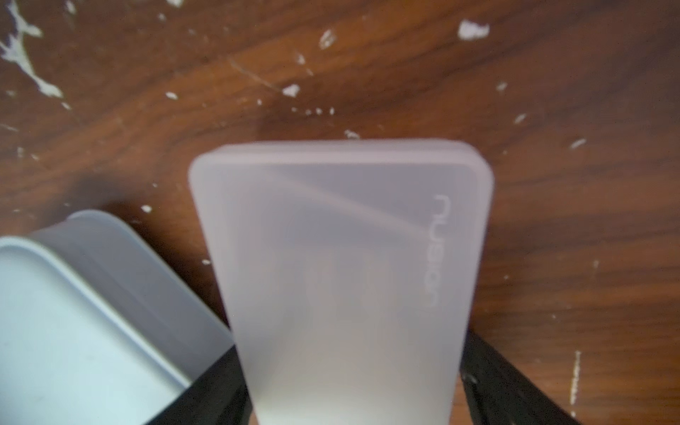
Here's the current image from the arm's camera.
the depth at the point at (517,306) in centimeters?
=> Roughly 8.8 cm.
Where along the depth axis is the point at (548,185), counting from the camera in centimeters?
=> Roughly 7.2 cm.
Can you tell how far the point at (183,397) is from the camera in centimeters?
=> Roughly 6.9 cm.
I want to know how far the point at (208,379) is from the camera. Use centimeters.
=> Roughly 7.6 cm.
